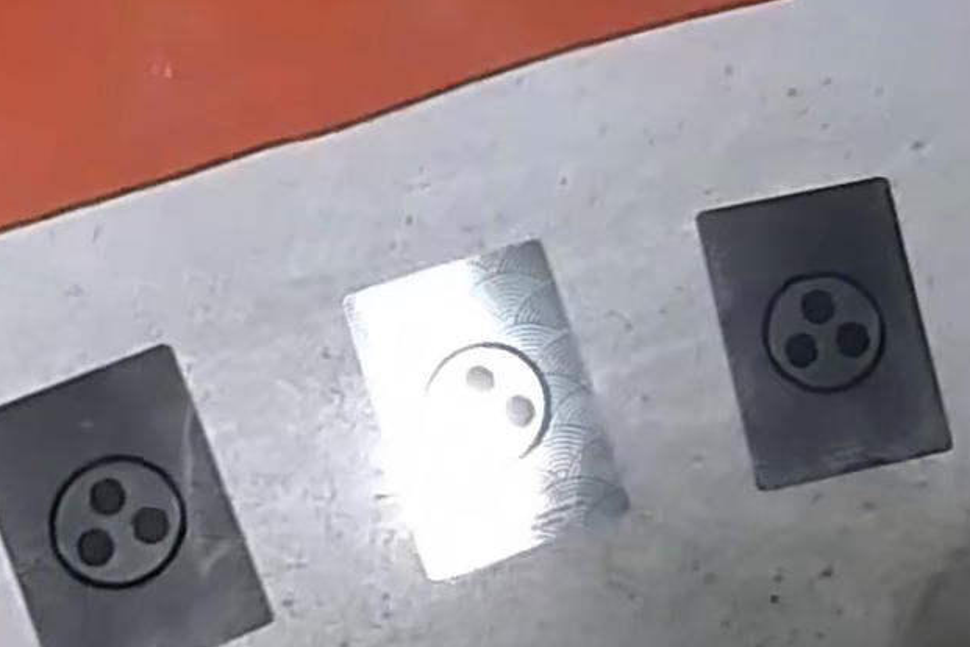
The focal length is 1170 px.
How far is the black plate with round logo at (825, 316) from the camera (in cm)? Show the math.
Edges: (794, 193), (858, 473)
Actual span ≈ 8.8 cm
Apparent span = √((858 - 794)² + (473 - 193)²) = 287 px
Depth = focal length · actual span / apparent span = 1170 · 8.8 / 287 = 35.9 cm
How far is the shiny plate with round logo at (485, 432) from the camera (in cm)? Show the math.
Edges: (437, 265), (529, 554)
Actual span ≈ 9.0 cm
Apparent span = √((529 - 437)² + (554 - 265)²) = 303 px
Depth = focal length · actual span / apparent span = 1170 · 9.0 / 303 = 34.8 cm
